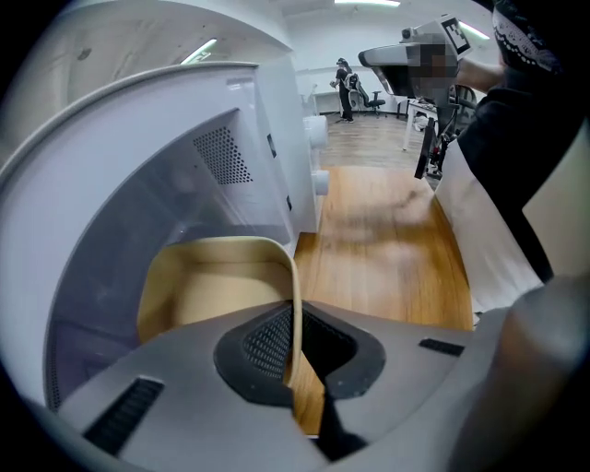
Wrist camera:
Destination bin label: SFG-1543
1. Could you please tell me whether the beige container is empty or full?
The beige container looks empty.
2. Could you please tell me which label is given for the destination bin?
The destination bin label is SFG-1543.
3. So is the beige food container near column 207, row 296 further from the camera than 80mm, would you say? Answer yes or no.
yes
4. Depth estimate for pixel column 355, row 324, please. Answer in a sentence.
The distance from the camera to pixel column 355, row 324 is 66mm.
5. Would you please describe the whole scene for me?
A gripper holds the rim of a beige container beside a white appliance-like object with a curved edge, above a wooden surface. A person in dark and white clothing is close by on the right, near another handheld device. In the background there is a bright room with white walls, office chairs and another person standing.
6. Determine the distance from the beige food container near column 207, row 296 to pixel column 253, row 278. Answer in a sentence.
distance from the beige food container near column 207, row 296 to pixel column 253, row 278 is roughly 62mm
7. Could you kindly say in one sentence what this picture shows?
The picture shows a wide-angle view of a gripper holding a beige container next to a white appliance-like object on a wooden surface in a bright room.
